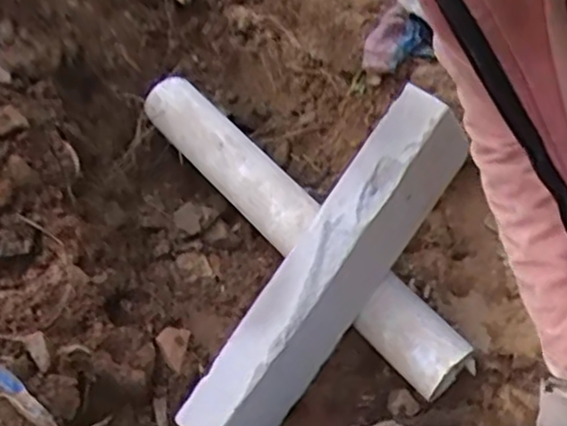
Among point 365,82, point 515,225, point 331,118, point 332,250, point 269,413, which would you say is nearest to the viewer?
point 515,225

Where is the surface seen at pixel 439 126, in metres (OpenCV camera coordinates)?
(0.226, -0.125, 1.011)

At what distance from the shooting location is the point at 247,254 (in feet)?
4.702

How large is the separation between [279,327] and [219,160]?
0.485 m

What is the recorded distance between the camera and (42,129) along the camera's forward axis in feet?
4.289

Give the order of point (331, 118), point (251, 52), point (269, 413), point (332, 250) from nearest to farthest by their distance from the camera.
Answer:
point (332, 250) → point (269, 413) → point (331, 118) → point (251, 52)

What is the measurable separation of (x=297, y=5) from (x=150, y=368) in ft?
2.680

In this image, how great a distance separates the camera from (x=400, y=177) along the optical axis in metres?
1.018

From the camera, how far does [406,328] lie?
1.158m

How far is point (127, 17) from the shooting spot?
1605 millimetres

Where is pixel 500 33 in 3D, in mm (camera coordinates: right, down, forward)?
(79, -65, 256)

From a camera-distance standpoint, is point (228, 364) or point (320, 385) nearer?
point (228, 364)

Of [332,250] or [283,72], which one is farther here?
[283,72]

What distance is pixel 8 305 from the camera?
1068 mm

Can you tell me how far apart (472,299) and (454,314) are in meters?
0.047

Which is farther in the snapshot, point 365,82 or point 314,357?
point 365,82

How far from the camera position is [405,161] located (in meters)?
1.010

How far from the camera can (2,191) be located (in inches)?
46.47

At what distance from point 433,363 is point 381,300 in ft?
0.471

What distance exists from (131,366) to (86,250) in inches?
8.58

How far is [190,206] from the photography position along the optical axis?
1.435 metres

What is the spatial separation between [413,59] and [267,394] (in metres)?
0.640

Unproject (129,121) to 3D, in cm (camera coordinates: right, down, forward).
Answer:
(-32.8, -19.4, 153.7)
